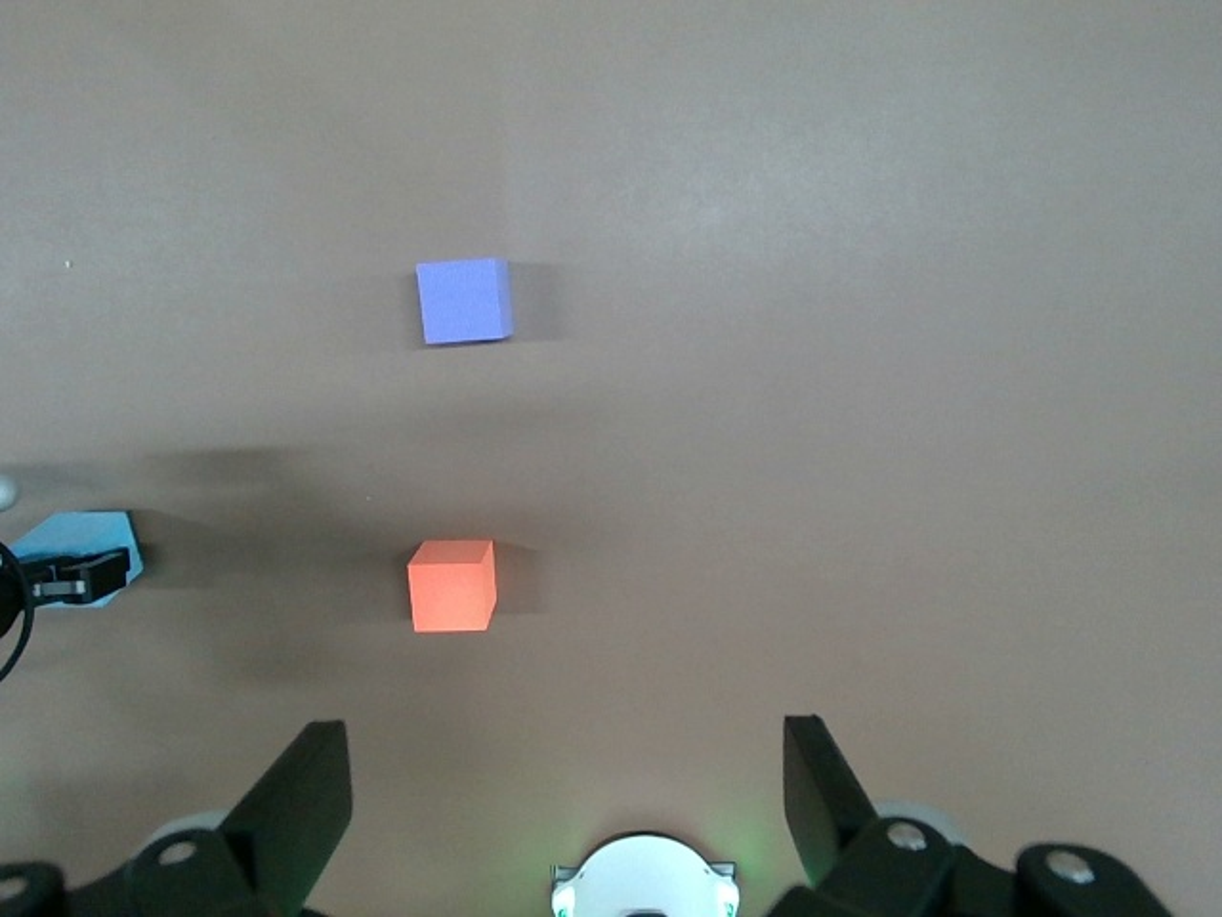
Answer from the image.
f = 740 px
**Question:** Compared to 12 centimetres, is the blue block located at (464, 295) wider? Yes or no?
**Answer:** No.

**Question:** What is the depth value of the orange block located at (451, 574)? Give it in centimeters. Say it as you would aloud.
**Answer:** Sixty-two centimetres.

